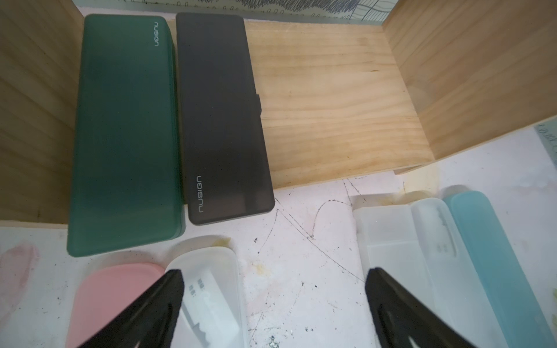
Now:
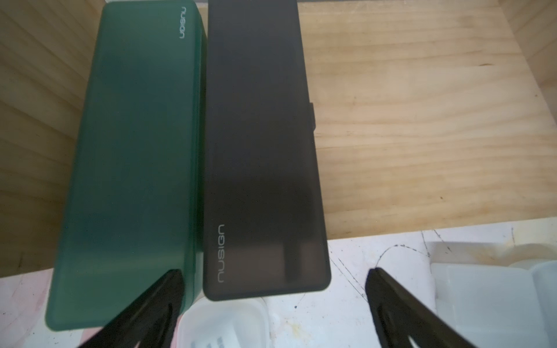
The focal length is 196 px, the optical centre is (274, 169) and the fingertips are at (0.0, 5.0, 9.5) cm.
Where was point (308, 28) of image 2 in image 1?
[254, 41]
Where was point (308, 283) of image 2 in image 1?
[260, 208]
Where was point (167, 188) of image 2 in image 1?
[155, 157]
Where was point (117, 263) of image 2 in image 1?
[121, 210]
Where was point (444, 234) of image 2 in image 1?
[361, 189]
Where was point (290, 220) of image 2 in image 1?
[247, 172]
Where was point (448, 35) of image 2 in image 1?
[351, 50]
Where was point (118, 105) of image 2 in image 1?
[108, 97]
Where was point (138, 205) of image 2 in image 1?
[133, 171]
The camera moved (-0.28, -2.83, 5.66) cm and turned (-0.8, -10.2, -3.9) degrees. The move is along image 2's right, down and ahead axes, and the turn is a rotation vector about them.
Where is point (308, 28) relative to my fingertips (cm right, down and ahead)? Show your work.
In image 1: (254, 41)
Lens distortion: small, but non-square pixels can throw off triangulation
Estimated depth ≈ 17.5 cm
Right of the camera ≈ 3.0 cm
Down from the camera ≈ -11.8 cm
Offset = (right, down, depth) - fingertips = (3.0, -11.8, 17.5) - (0.0, 5.0, 9.5) = (3.0, -16.8, 8.0) cm
Would the fingertips close on that exact spot? no
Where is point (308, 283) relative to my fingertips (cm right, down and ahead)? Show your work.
In image 1: (260, 208)
Lens distortion: small
With the camera's turn undone = (260, 208) rotated by (0.8, 10.2, 3.9) degrees = (292, 205)
Shift in y = 205 - 283 = -78 px
Pixels from centre = 205 - 169 = 36 px
Depth = (focal length * move down - pixels from centre * move ahead) / shift = (196 * (-2.83) - 36 * 5.66) / (-78) = (-554.68 - 203.76) / (-78) = -758.44 / (-78) = 9.7 cm
Right of the camera ≈ 1.7 cm
Down from the camera ≈ 5.3 cm
Offset = (right, down, depth) - fingertips = (1.7, 5.3, 9.7) - (0.0, 5.0, 9.5) = (1.7, 0.3, 0.2) cm
Would the fingertips close on that exact spot? yes
